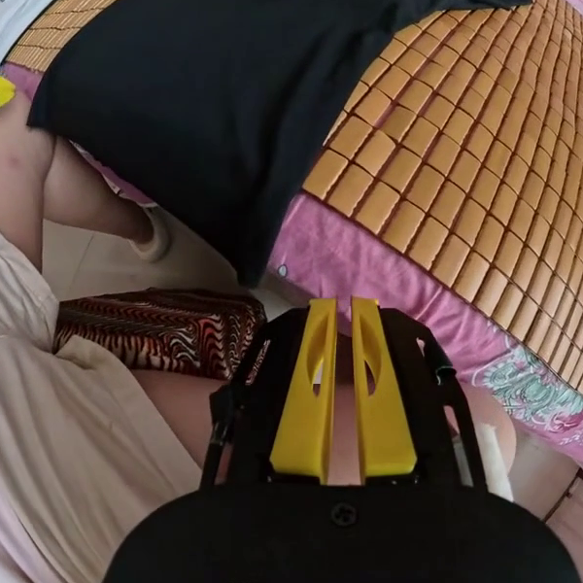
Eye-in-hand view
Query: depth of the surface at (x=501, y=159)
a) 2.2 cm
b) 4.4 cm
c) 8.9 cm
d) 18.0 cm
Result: d) 18.0 cm
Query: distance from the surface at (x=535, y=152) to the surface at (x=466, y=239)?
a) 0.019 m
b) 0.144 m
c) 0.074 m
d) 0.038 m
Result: b) 0.144 m
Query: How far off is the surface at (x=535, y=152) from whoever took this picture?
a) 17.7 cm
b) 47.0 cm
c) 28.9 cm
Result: a) 17.7 cm
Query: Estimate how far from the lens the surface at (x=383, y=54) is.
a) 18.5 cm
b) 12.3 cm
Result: a) 18.5 cm
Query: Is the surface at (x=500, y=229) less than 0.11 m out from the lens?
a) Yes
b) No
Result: b) No
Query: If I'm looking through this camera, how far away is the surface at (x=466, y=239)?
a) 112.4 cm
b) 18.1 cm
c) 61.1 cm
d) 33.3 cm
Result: b) 18.1 cm
